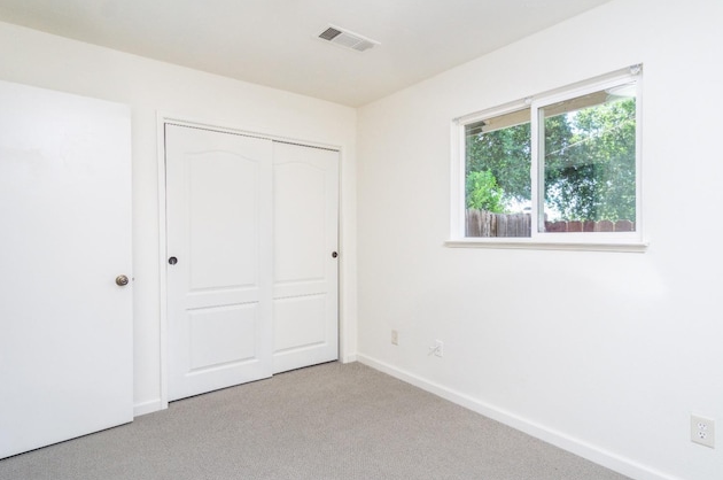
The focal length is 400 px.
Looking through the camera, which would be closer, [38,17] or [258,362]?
[38,17]

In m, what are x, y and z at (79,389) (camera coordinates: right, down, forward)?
(-1.65, 0.88, 2.32)

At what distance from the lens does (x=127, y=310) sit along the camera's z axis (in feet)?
8.15

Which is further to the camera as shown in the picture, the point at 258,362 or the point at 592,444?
the point at 258,362

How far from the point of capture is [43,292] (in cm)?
222

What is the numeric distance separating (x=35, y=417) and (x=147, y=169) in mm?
1587

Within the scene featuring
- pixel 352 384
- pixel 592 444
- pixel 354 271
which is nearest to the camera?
pixel 592 444

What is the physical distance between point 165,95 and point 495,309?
2681mm

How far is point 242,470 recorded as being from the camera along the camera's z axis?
2.01 m

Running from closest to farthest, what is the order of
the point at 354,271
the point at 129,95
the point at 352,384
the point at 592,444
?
the point at 592,444, the point at 129,95, the point at 352,384, the point at 354,271

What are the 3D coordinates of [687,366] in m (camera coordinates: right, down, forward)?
(1.47, 0.57, 1.78)

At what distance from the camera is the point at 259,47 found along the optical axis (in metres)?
2.56

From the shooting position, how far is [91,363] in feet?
7.72

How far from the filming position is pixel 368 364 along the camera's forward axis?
143 inches

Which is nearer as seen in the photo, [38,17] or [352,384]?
[38,17]

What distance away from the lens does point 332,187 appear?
3.69 m

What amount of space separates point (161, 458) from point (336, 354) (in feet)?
6.08

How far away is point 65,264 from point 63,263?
0.04ft

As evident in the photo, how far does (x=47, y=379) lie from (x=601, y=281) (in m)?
3.07

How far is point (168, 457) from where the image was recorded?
6.95 ft

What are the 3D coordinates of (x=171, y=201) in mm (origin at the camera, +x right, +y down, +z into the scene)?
(-1346, -272, 2818)

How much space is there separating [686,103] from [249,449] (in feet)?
9.09

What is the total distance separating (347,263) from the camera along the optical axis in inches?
148
